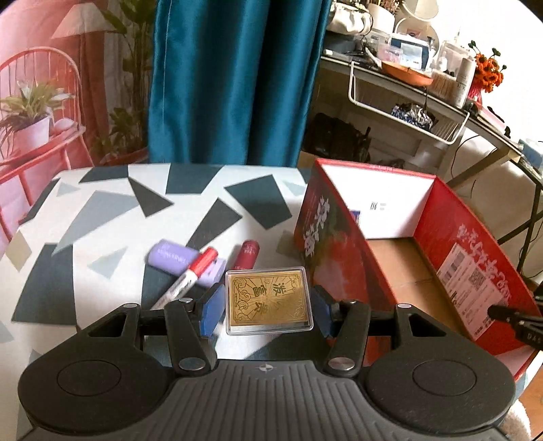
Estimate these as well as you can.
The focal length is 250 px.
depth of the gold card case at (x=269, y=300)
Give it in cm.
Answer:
13.6 cm
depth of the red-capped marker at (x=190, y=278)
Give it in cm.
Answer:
25.6 cm
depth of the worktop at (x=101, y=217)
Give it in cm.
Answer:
34.1 cm
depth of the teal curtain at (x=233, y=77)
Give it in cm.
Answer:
39.0 cm
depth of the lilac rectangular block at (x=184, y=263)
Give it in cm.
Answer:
28.1 cm
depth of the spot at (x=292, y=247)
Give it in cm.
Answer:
36.2 cm
